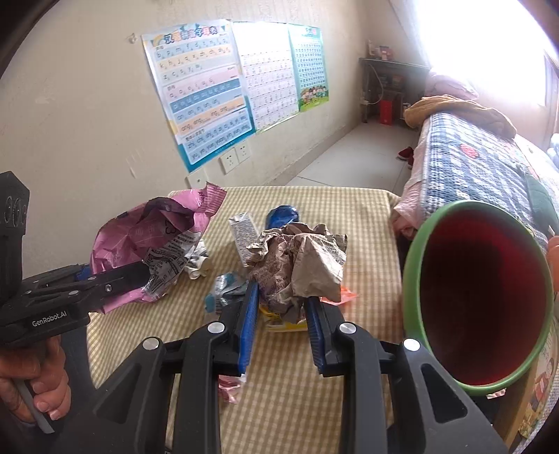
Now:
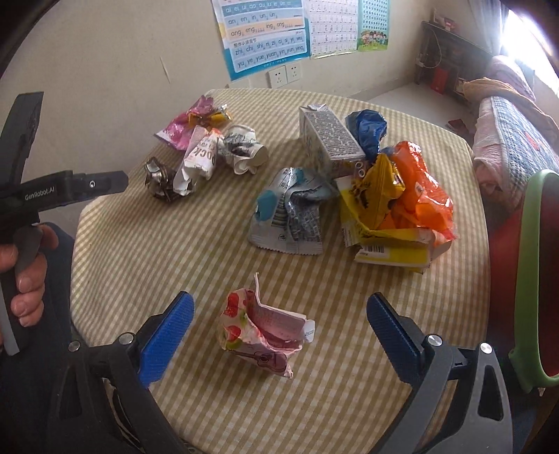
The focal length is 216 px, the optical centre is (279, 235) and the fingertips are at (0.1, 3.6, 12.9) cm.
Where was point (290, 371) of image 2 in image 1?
[233, 399]
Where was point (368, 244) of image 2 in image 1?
[272, 320]
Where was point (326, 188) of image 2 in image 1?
[248, 284]
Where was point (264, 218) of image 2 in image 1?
[210, 310]
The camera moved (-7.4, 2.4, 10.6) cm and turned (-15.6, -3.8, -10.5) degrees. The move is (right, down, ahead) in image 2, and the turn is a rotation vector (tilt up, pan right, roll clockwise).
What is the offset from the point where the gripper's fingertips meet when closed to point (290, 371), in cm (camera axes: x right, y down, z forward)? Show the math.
Same point in image 1: (233, 399)
Lens distortion: too large to triangulate
Depth by eye ≈ 12.9 cm
Right of the camera ≈ 0.7 cm
Down from the camera ≈ 9.5 cm
Offset = (right, down, depth) - fingertips = (0.7, 9.5, 12.9) - (0.1, 3.6, 12.9) = (0.6, 5.9, 0.0) cm
Is that point where the fingertips would close? no
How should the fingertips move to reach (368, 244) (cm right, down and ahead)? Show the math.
Same point in image 1: (272, 320)
Lens distortion: too large to triangulate
Depth by eye ≈ 16.1 cm
Right of the camera ≈ 7.1 cm
Down from the camera ≈ 0.7 cm
Offset = (right, down, depth) - fingertips = (7.1, 0.7, 16.1) - (0.1, 3.6, 12.9) = (7.0, -2.9, 3.2) cm
Is that point where the fingertips would close? no
